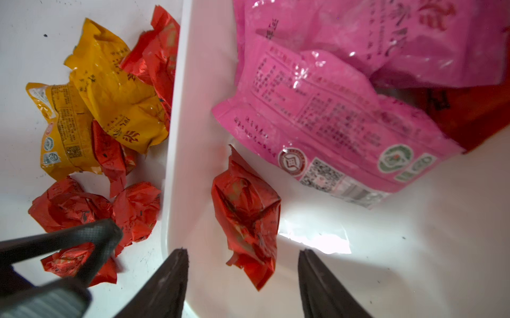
the pink tea bag at x=356, y=144 longest dimension (centimeters)	10
the red tea bag at x=247, y=201 real width (centimeters)	4
depth order the red tea bag at x=247, y=201 vs the pink tea bag at x=356, y=144 - farther	red tea bag
